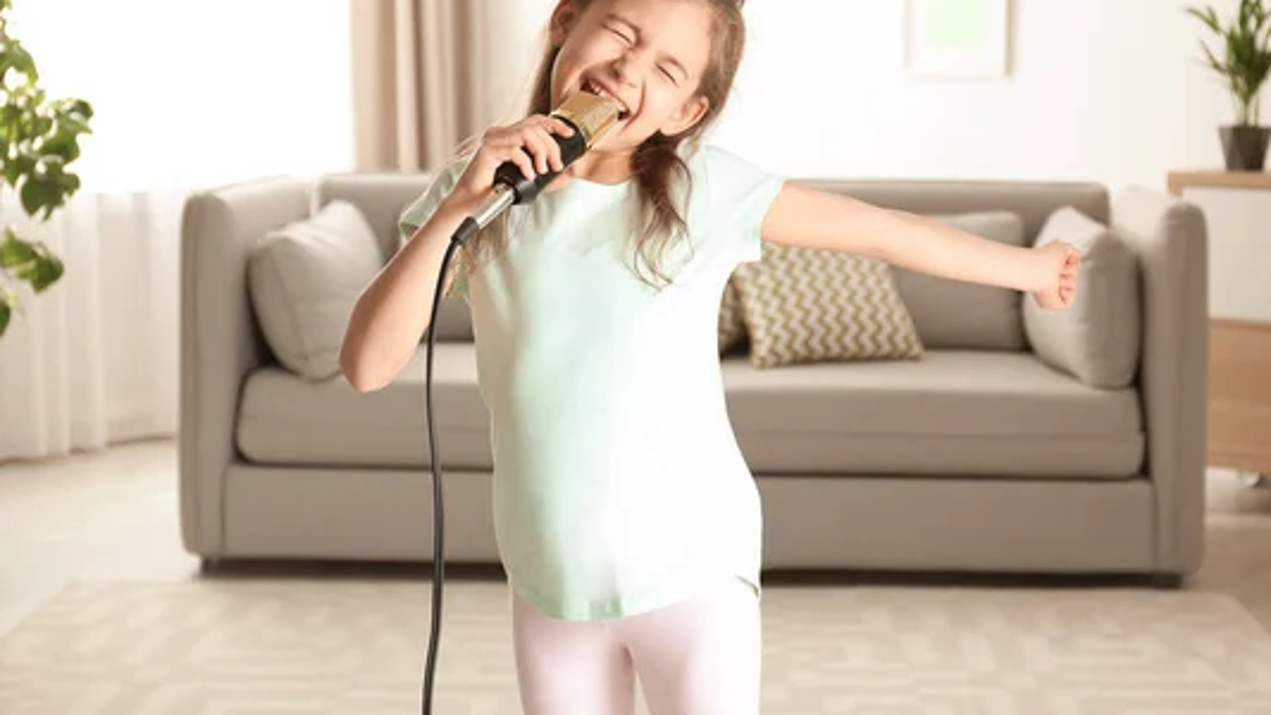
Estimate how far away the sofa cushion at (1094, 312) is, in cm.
375.8
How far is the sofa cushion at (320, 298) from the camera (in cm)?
378.9
